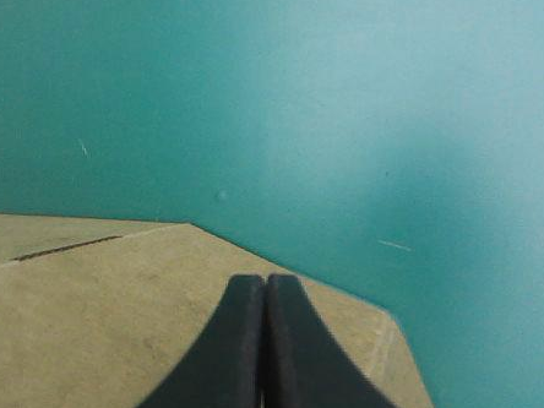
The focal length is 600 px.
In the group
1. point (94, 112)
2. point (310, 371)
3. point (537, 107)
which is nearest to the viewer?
point (310, 371)

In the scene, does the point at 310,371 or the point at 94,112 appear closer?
the point at 310,371

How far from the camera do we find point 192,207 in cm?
29.2

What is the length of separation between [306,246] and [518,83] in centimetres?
11.3

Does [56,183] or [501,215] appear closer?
[501,215]

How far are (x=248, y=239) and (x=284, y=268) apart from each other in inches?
0.90

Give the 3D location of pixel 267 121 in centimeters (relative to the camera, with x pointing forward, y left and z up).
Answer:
(27.8, 0.2, 3.8)

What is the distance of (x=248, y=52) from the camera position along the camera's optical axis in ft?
0.91

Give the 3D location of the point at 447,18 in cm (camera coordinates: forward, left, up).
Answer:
(25.3, -7.4, 7.8)

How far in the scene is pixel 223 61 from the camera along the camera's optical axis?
11.05 inches

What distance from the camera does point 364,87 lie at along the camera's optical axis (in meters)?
0.27

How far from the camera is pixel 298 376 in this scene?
3.32 inches

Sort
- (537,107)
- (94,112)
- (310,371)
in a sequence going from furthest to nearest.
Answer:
1. (94,112)
2. (537,107)
3. (310,371)

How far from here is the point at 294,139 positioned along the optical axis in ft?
0.90

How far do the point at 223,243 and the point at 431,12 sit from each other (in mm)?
137

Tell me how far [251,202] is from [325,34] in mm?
84

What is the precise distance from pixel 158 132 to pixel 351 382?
0.745ft

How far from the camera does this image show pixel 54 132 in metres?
0.31

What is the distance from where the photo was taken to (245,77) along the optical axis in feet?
0.91

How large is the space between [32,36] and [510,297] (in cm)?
25.9

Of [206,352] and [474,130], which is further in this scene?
[474,130]

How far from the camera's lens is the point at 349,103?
0.27 meters

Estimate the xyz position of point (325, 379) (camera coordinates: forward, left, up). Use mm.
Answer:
(84, -7, -24)
